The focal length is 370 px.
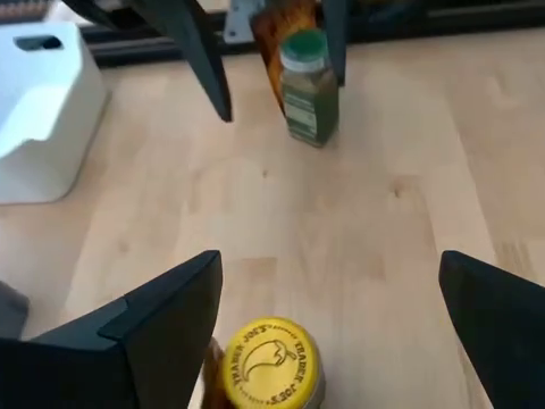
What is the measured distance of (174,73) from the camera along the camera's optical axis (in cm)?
47.9

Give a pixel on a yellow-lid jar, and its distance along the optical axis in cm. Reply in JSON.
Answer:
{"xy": [270, 364], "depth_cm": 17.9}

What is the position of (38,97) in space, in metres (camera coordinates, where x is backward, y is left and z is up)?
(-0.486, 0.297, 0.137)

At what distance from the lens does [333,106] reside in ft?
1.150

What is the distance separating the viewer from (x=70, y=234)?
374mm

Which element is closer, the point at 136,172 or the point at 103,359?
the point at 103,359

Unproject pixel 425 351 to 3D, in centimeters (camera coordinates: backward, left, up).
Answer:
(-26.5, -11.4, -11.0)

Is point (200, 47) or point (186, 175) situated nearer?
point (200, 47)

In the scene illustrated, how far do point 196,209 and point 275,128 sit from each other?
123 mm

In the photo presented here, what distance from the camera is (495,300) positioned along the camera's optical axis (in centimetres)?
7.7

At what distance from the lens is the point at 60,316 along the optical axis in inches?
13.00

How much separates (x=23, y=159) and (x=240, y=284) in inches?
8.83

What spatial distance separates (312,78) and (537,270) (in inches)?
9.56

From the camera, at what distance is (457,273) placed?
0.304 ft

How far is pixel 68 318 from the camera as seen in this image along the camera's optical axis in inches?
12.91

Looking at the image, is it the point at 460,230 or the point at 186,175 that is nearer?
the point at 460,230

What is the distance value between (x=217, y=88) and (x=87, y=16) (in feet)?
0.285

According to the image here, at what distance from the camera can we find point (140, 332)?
2.51 inches
